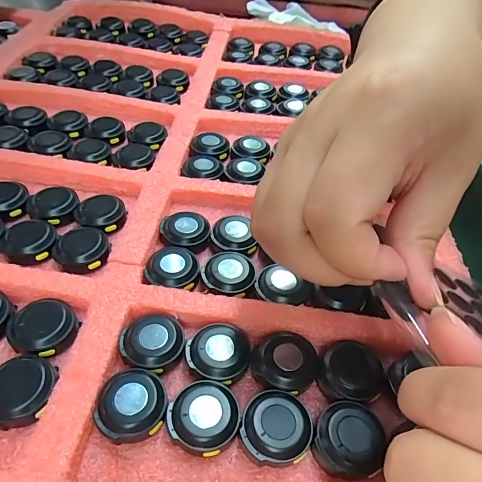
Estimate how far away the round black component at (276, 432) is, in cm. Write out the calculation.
Opposite edges: (276, 391), (276, 466)
Real size ≈ 3.3 cm
Apparent size = 466 − 391 = 75 px
Focal length ≈ 380 px
Distance from the camera = focal length × real size ÷ apparent size = 380 × 3.3 ÷ 75 = 16.7 cm
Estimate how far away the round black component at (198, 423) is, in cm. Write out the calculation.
Opposite edges: (204, 380), (204, 457)
Real size ≈ 3.3 cm
Apparent size = 457 − 380 = 77 px
Distance from the camera = focal length × real size ÷ apparent size = 380 × 3.3 ÷ 77 = 16.3 cm
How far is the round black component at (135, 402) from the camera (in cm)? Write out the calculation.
Opposite edges: (131, 369), (131, 443)
Real size ≈ 3.2 cm
Apparent size = 443 − 369 = 74 px
Distance from the camera = focal length × real size ÷ apparent size = 380 × 3.2 ÷ 74 = 16.4 cm
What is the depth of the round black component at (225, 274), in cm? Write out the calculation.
Opposite edges: (201, 274), (255, 274)
Real size ≈ 3.1 cm
Apparent size = 255 − 201 = 54 px
Distance from the camera = focal length × real size ÷ apparent size = 380 × 3.1 ÷ 54 = 21.8 cm
